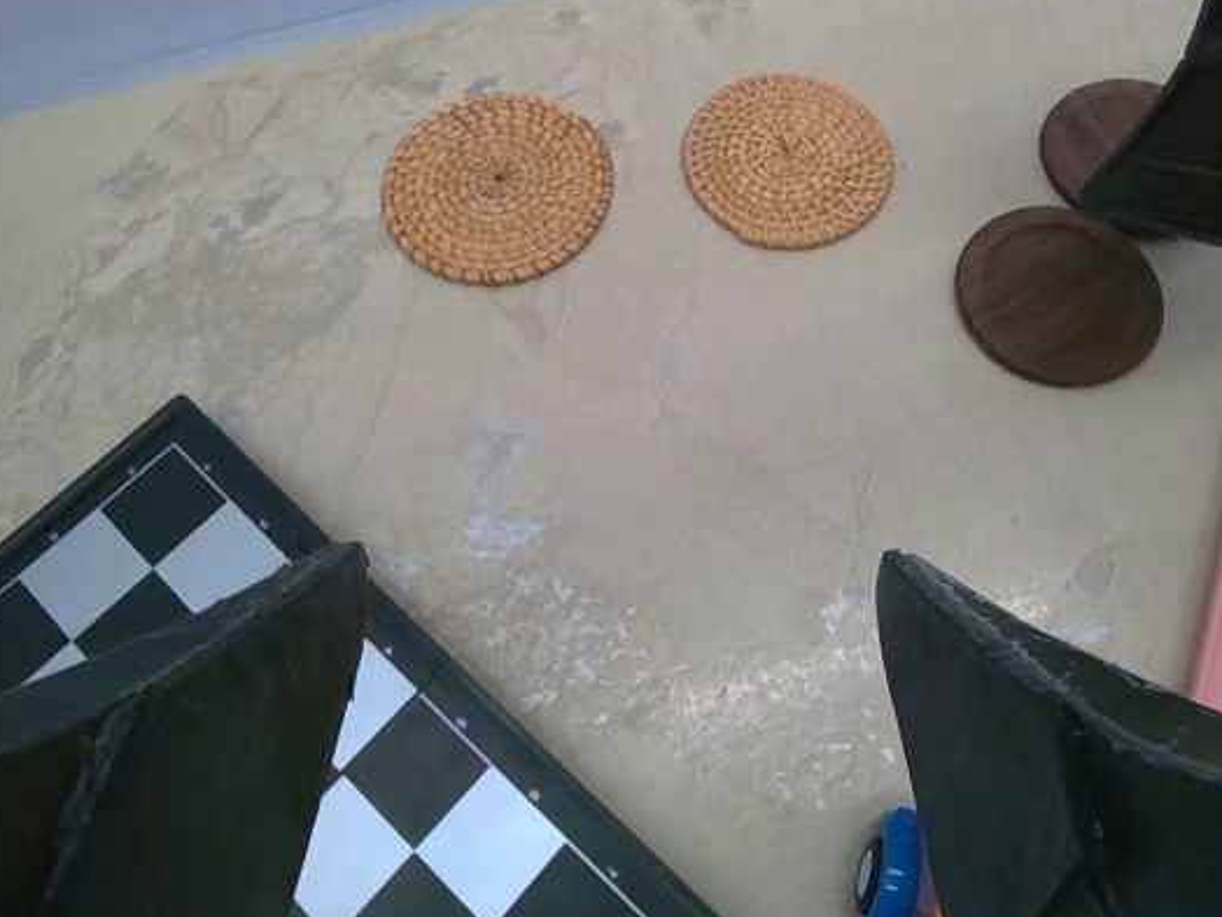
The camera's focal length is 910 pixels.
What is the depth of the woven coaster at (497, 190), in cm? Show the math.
Actual size ≈ 10.7 cm
Edge pixels: (383, 190), (612, 190)
Size in the image = 612 − 383 = 229 px
Depth = focal length × actual size / size in the image = 910 × 10.7 / 229 = 42.5 cm
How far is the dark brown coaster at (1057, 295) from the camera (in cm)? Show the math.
Actual size ≈ 8.9 cm
Edge pixels: (957, 297), (1160, 297)
Size in the image = 1160 − 957 = 203 px
Depth = focal length × actual size / size in the image = 910 × 8.9 / 203 = 39.9 cm
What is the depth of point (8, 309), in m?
0.403
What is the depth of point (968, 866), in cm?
10.5
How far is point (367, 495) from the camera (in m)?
0.367
